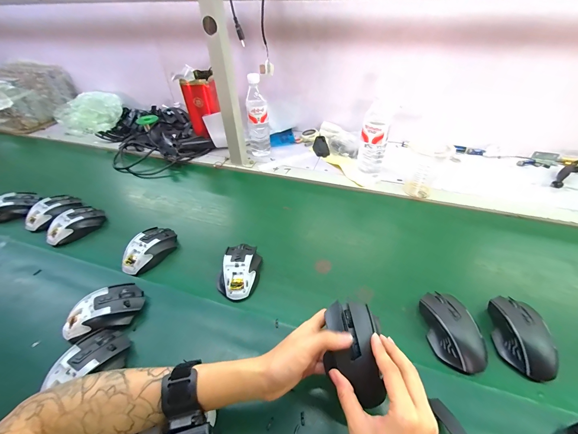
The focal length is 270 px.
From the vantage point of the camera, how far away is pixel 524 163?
753 mm

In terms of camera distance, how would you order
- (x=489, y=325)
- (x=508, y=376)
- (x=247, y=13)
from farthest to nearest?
(x=247, y=13), (x=489, y=325), (x=508, y=376)

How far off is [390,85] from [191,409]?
87.4cm

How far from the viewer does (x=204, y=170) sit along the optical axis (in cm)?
81.6

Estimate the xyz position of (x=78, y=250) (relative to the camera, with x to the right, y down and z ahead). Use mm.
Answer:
(-463, 74, 586)

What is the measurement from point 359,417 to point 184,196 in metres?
0.630

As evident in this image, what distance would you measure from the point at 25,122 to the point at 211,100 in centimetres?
77.4

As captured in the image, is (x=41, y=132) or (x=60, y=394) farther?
(x=41, y=132)

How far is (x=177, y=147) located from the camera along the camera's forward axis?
33.56 inches

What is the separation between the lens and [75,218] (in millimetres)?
594

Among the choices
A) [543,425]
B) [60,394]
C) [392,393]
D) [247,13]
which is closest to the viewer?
[392,393]

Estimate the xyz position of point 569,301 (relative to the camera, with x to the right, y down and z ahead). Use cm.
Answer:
(47.6, 14.3, 45.2)

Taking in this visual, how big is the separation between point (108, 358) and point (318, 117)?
832 mm

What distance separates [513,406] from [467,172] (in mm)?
586

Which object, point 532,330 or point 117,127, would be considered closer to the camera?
point 532,330

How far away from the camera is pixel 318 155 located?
822mm

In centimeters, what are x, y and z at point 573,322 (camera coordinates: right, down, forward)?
(45.6, 16.9, 42.7)

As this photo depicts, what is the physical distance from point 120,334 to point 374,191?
61.6 cm

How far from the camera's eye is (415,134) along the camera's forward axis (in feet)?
2.830

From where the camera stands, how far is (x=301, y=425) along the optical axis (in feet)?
1.088

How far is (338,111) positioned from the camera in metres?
0.875

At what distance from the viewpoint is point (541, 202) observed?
630 millimetres

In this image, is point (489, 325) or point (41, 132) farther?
point (41, 132)
